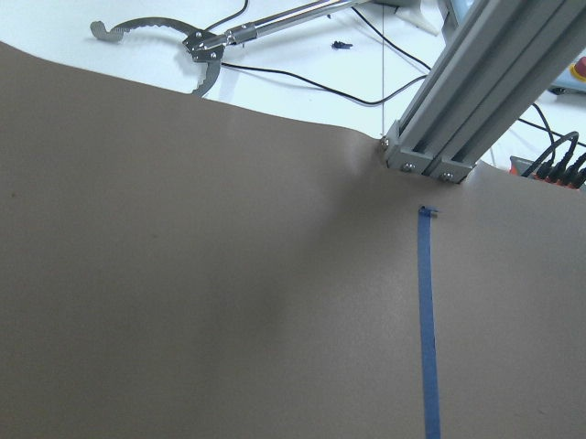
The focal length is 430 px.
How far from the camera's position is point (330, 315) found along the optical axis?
0.27m

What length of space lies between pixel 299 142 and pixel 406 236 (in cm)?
11.0

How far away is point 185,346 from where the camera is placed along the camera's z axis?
24.4cm

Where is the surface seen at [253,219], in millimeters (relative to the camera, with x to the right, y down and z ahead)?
(-28, -2, 293)

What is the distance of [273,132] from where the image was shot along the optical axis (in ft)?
1.09

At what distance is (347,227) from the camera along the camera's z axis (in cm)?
30.7

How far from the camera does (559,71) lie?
24.8cm

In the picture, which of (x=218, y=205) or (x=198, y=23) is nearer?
(x=218, y=205)

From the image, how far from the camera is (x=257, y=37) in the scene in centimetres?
50.9

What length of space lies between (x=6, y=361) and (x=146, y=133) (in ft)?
0.55

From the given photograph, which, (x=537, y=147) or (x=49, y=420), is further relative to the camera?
(x=537, y=147)

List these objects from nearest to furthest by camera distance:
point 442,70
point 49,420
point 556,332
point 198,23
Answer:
point 49,420
point 442,70
point 556,332
point 198,23

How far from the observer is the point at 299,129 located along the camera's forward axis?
341 mm

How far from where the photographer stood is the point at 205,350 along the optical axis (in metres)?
0.24

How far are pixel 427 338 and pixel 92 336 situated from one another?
20.4 cm

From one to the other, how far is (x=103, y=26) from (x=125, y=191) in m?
0.29

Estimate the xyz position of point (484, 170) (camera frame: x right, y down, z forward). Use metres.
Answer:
(0.164, -0.044, 0.366)

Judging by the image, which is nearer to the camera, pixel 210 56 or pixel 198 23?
pixel 210 56

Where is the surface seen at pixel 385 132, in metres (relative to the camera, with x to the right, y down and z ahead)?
(0.111, -0.109, 0.513)

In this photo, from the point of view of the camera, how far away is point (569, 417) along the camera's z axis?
0.28m

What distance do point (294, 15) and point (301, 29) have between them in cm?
5.4

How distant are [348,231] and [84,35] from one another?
1.276 ft

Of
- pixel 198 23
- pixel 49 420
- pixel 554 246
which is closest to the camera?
pixel 49 420
